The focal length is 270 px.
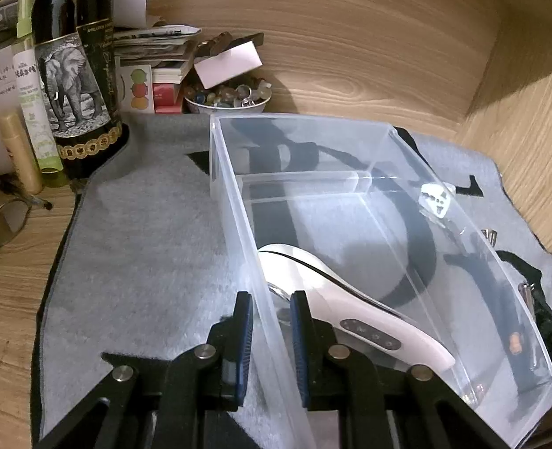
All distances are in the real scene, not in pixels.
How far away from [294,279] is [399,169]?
0.150 meters

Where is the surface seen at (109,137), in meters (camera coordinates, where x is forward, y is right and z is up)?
(0.196, -0.144, 0.077)

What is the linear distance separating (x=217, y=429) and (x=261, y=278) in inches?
3.68

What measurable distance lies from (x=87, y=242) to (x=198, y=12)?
1.008 ft

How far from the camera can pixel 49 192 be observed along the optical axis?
0.711 ft

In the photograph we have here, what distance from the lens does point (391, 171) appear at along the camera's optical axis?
23.1cm

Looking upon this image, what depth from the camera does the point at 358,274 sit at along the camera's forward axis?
20.0 centimetres

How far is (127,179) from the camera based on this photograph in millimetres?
217

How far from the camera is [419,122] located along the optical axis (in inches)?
17.24

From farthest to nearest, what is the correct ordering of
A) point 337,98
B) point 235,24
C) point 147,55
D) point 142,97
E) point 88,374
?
point 337,98
point 235,24
point 142,97
point 147,55
point 88,374

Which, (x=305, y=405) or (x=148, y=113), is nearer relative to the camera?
(x=305, y=405)

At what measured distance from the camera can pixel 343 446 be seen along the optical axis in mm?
45

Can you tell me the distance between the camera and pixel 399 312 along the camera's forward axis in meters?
0.182

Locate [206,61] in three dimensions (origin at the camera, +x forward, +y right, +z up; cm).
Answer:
(25.8, -7.7, 18.3)

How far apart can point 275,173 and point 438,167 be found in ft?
0.912

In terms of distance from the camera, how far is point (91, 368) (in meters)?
0.119

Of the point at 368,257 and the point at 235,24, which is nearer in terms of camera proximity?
the point at 368,257
